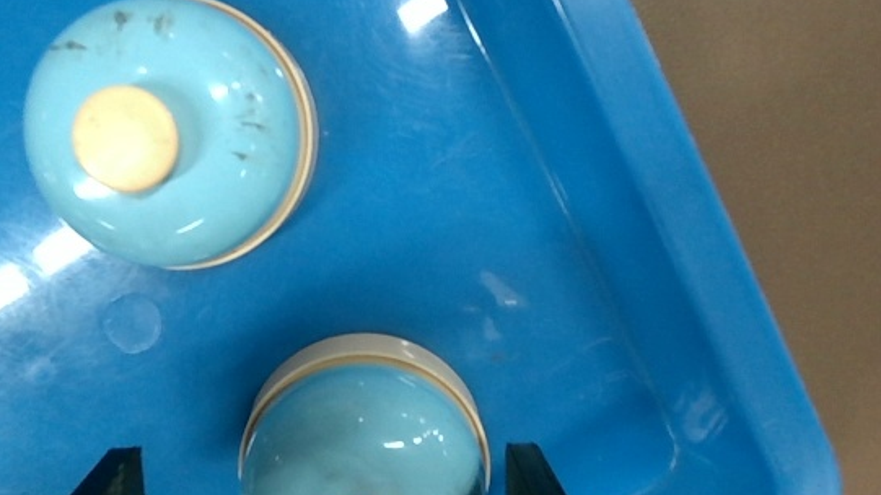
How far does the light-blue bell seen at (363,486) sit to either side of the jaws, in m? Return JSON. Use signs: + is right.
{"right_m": 0.010}
